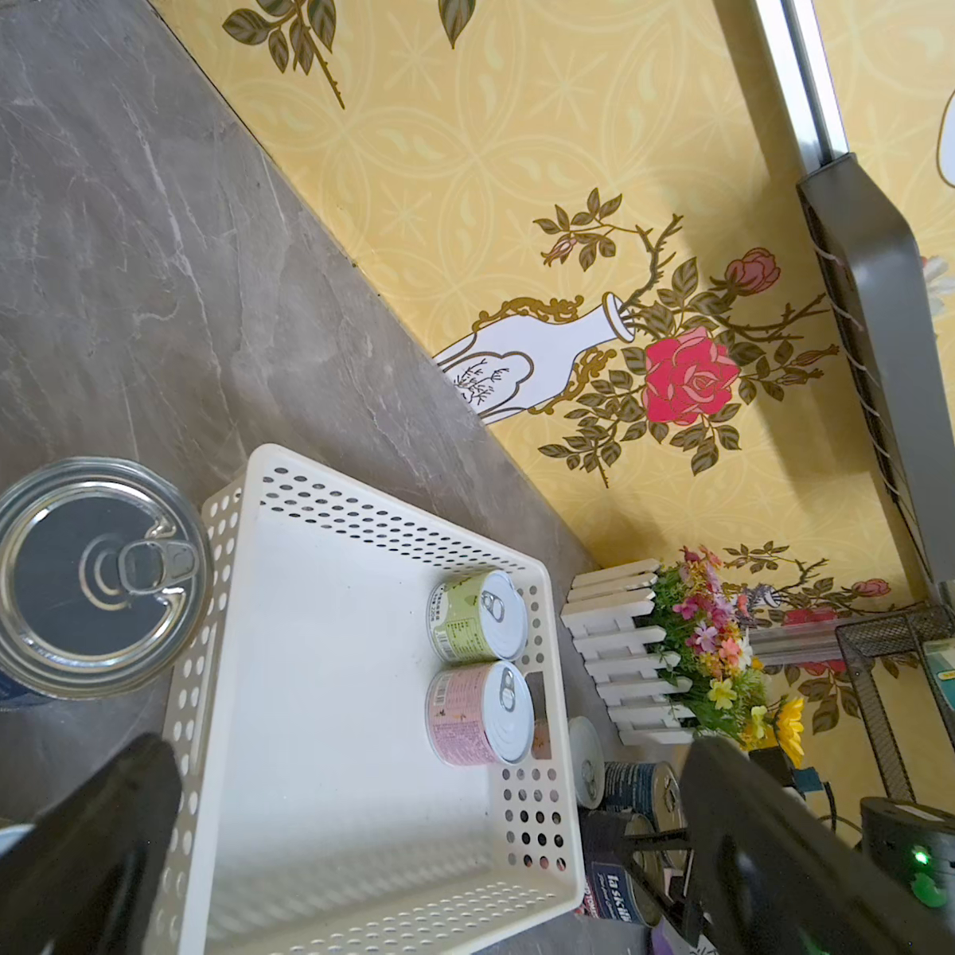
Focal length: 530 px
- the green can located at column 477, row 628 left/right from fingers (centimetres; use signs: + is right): +4.9
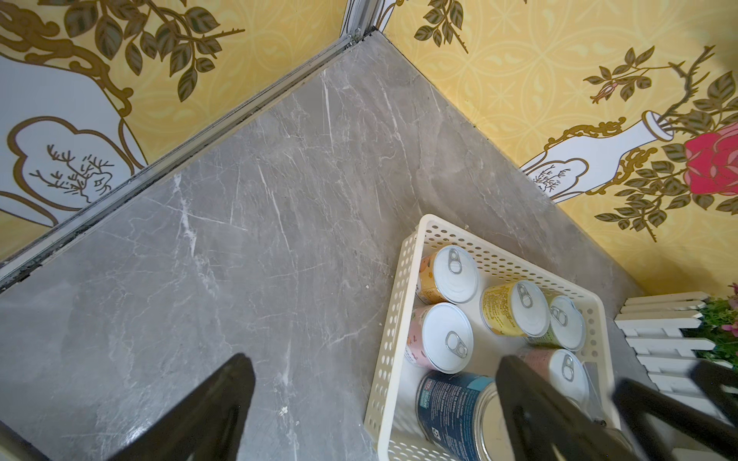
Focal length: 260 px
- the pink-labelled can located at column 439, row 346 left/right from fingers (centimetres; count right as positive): +8.4
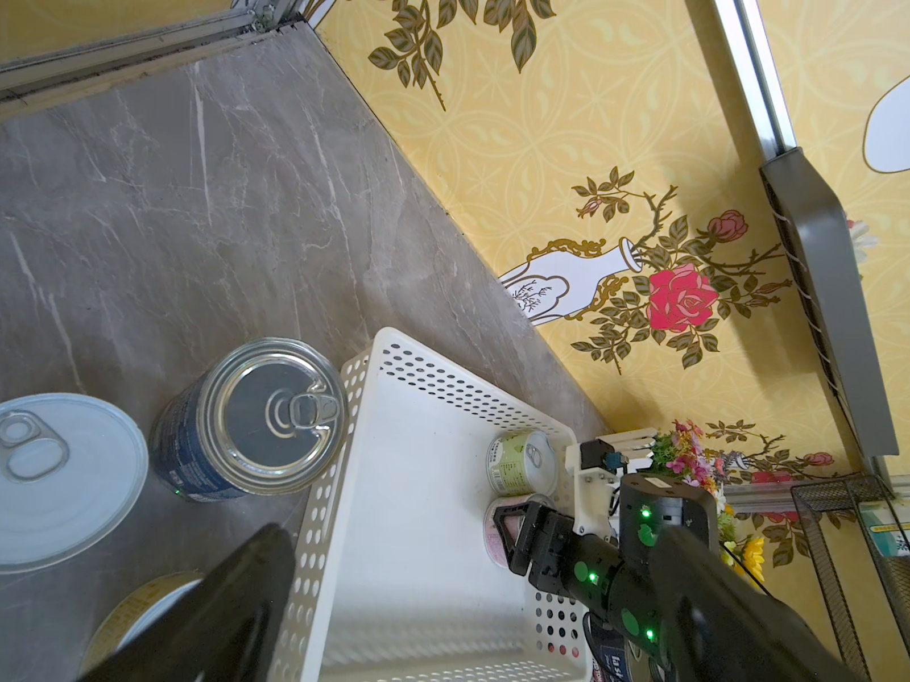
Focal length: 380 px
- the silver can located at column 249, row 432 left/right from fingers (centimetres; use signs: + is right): -12.0
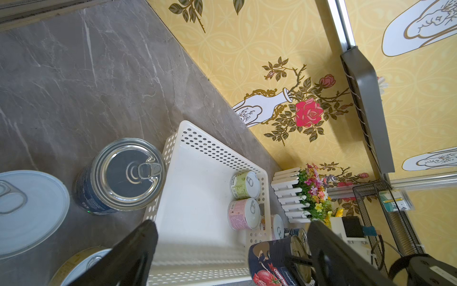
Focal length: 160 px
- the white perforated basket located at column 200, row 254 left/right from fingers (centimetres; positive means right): -6.4
